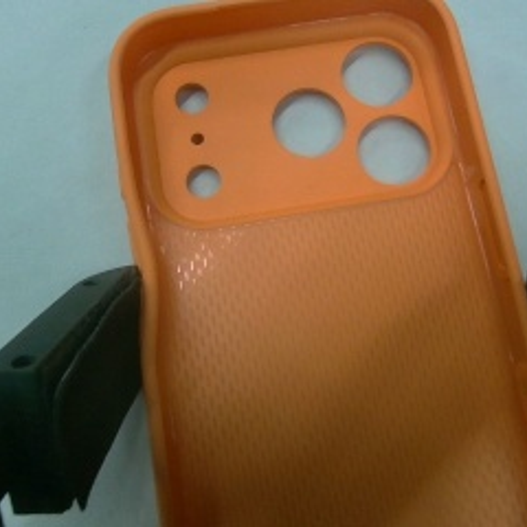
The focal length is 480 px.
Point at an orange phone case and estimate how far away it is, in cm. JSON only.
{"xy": [345, 376], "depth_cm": 8.8}
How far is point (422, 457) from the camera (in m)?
0.085
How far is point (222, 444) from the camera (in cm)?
8.5
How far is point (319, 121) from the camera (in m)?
0.100
